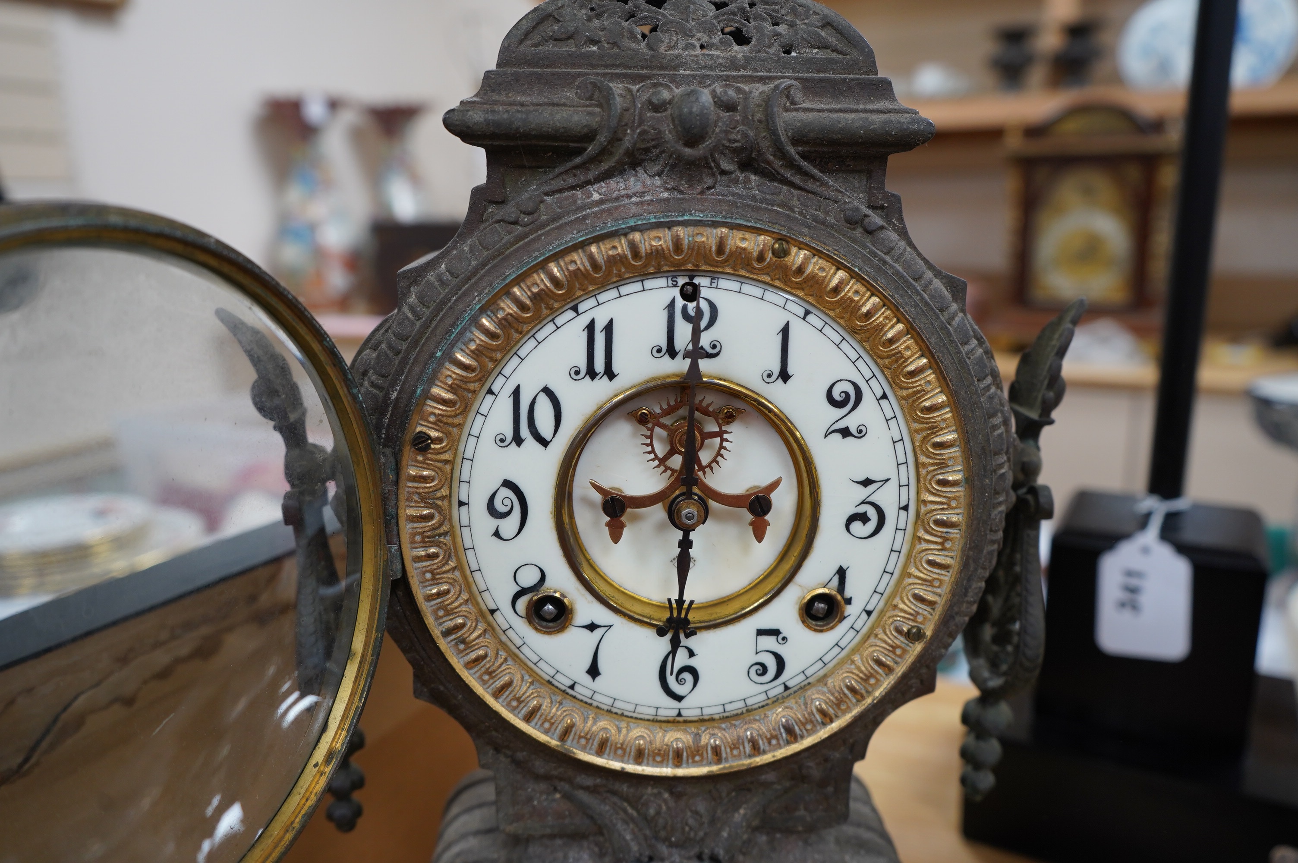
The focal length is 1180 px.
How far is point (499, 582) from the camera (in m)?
0.272
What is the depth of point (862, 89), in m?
0.265
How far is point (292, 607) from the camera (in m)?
0.263
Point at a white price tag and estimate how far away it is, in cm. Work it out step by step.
Location: (1145, 594)
Edges: (1140, 658), (1158, 501)
Size in the image = √((1158 - 1140)² + (658 - 501)²) = 158 px
Physical size ≈ 4.9 cm
Depth = focal length × physical size / size in the image = 1180 × 4.9 / 158 = 36.6 cm
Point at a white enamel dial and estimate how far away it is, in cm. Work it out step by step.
Location: (608, 448)
Edges: (460, 541), (908, 444)
Size in the image = √((908 - 460)² + (541 - 444)²) = 458 px
Physical size ≈ 10.6 cm
Depth = focal length × physical size / size in the image = 1180 × 10.6 / 458 = 27.3 cm
